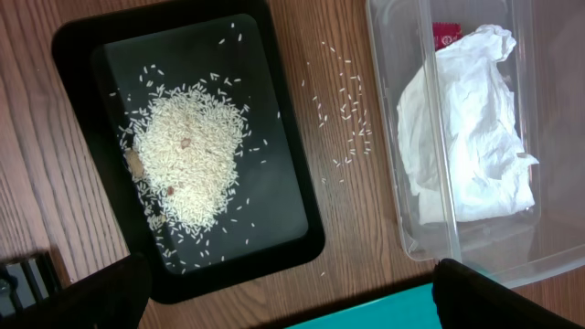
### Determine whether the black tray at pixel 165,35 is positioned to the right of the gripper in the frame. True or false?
False

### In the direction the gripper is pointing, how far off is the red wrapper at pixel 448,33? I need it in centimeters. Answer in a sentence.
The gripper's remaining advance to be level with the red wrapper at pixel 448,33 is 24.5 centimeters.

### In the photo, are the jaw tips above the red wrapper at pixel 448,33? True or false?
False.

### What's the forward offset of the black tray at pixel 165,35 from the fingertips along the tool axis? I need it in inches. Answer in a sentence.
The fingertips would draw even with the black tray at pixel 165,35 after a forward move of 9.6 inches.

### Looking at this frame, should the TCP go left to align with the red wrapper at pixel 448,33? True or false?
False

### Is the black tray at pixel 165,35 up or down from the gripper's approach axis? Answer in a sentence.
In the tool frame, pointing straight at the black tray at pixel 165,35 requires the gripper to move up.

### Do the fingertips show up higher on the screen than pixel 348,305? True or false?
True.

